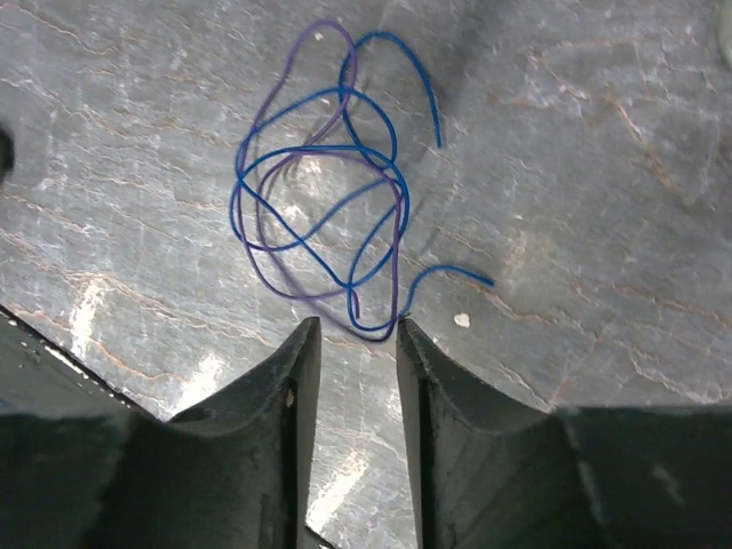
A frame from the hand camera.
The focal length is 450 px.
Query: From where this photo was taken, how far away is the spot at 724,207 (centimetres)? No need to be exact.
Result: 17cm
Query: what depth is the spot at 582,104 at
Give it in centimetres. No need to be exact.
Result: 17cm
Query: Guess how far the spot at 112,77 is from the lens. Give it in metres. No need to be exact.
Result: 0.21m
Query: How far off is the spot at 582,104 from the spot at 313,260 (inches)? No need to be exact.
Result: 5in
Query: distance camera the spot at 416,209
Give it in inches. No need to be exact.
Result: 8in
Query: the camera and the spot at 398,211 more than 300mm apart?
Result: no
